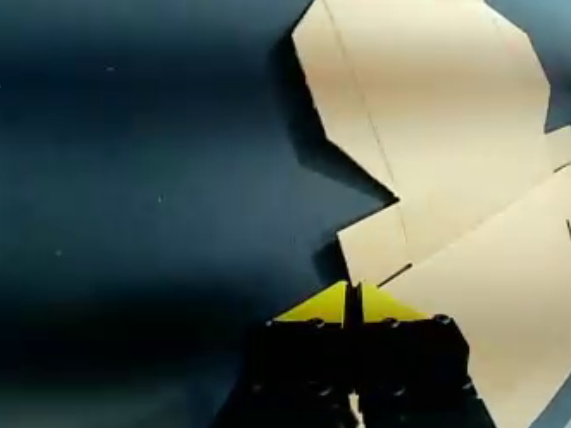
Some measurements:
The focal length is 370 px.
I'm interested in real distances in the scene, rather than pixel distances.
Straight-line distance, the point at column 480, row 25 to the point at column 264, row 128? Somewhere around 0.222 meters.
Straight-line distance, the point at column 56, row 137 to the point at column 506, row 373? Somewhere around 0.301 meters.
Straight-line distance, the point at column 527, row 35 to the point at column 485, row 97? Somewhere around 0.144 meters.
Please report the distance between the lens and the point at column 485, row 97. Approximately 0.232 meters.
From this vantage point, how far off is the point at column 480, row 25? It's roughly 0.246 meters from the lens.
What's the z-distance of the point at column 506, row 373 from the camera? That's 0.208 meters.
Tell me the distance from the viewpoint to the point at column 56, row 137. Roughly 0.137 meters from the viewpoint.
